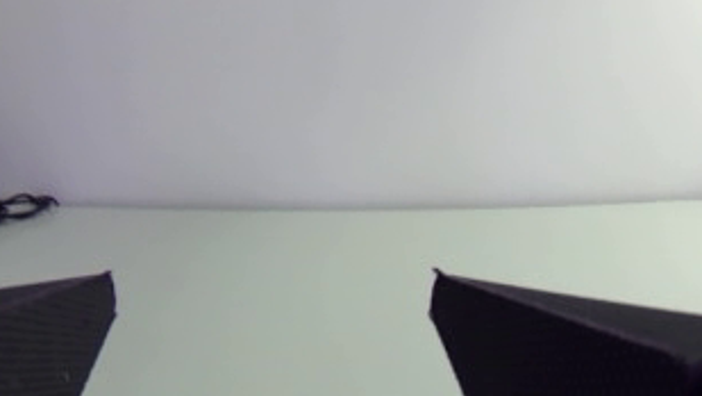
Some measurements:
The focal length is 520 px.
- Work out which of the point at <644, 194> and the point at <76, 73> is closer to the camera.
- The point at <76, 73>
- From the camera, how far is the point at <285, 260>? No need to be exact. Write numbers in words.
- Sixty-one centimetres
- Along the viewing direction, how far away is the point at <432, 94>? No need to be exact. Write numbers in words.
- Seventy-eight centimetres
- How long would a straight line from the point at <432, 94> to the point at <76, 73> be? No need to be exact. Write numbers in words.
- Fifty-six centimetres
